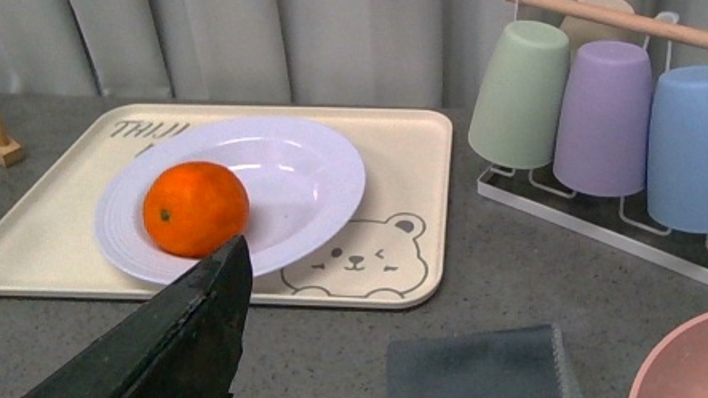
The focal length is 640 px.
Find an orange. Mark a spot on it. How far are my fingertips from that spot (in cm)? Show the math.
Where the fingertips would meet: pixel (498, 251), depth ~ 10.0 cm
Orange: pixel (197, 203), depth ~ 47.4 cm
Forward = object depth - fingertip depth = 47.4 - 10.0 = 37.4 cm
Right of the fingertips ~ -19.5 cm
Down from the fingertips ~ 4.9 cm
Distance = sqrt(forward**2 + right**2 + down**2) = sqrt(37.4**2 + (-19.5)**2 + 4.9**2) = 42.5 cm
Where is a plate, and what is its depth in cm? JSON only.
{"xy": [299, 168], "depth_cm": 61.2}
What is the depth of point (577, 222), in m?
0.545
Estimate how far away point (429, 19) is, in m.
0.688
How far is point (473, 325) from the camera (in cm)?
46.1
